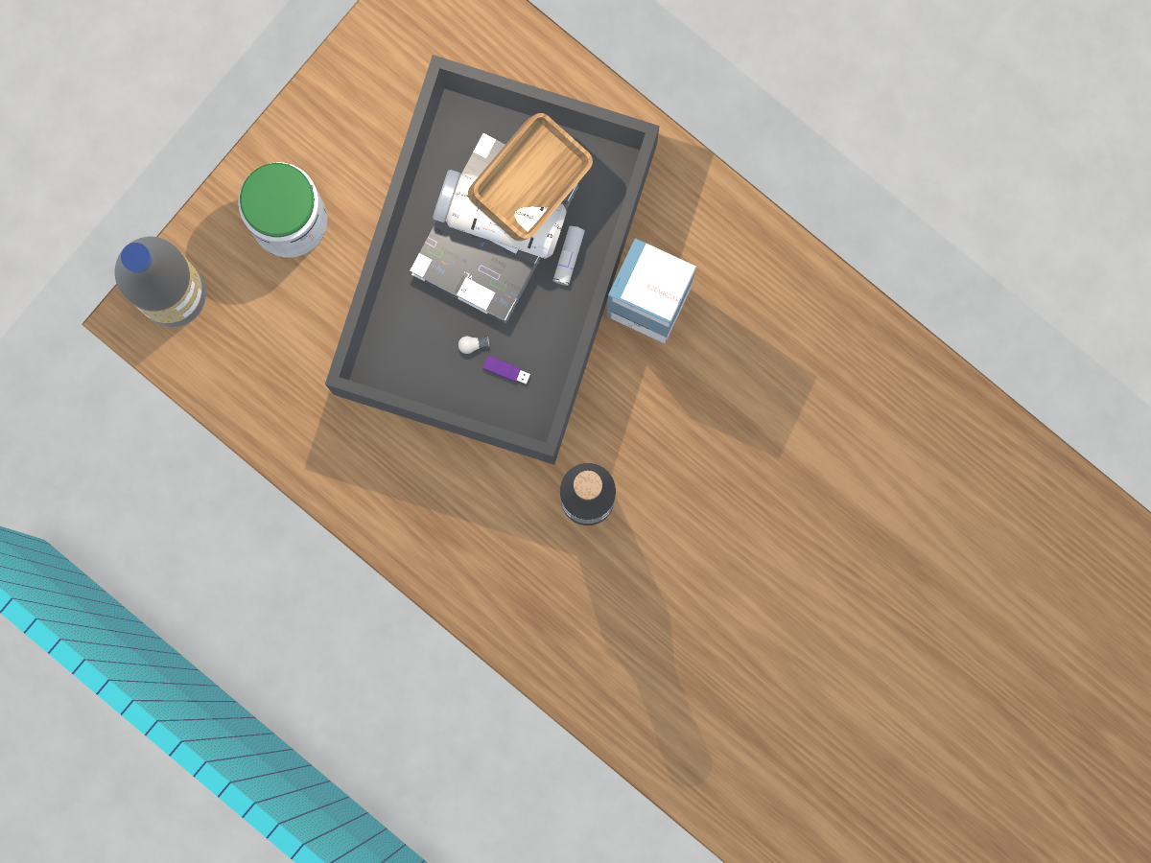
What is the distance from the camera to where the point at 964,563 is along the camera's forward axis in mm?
3604

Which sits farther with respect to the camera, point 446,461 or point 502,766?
point 502,766

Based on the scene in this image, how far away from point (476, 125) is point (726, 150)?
915mm

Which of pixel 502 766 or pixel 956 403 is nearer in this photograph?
pixel 956 403

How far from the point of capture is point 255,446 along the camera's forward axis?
11.867 ft

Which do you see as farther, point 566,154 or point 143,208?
point 143,208

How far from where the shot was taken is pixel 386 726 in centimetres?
443.3

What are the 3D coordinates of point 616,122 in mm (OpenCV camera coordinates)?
(44, -337, 3526)

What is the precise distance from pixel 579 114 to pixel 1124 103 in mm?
1232

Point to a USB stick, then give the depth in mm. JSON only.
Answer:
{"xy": [505, 370], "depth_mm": 3611}

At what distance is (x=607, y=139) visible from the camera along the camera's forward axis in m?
3.640

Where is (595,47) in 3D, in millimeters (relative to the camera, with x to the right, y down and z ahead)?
(27, -536, 4512)

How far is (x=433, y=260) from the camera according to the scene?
11.798 feet

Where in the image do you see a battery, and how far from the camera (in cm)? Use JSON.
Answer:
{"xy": [569, 255], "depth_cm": 361.3}

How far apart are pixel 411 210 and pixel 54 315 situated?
1007 millimetres

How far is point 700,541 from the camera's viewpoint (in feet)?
11.833

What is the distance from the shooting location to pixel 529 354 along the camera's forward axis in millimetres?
3622

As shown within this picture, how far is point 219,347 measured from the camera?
11.899ft

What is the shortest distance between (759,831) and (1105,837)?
1.257 feet
